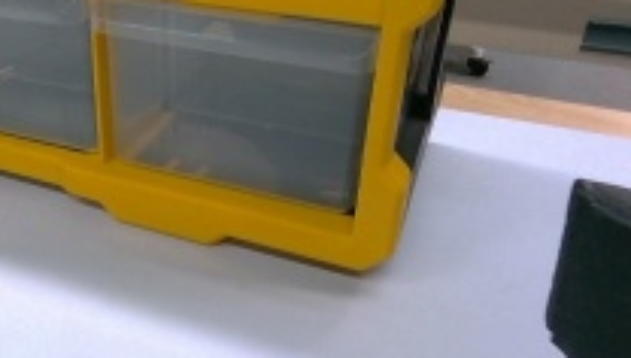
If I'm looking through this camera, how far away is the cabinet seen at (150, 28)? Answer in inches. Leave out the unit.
9.8
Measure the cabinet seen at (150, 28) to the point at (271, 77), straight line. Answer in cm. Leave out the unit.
5.1
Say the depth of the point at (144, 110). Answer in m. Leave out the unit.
0.285
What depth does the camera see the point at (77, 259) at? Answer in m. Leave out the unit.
0.274
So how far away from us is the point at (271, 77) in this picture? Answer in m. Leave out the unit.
0.262
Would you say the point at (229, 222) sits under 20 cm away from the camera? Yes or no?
No.
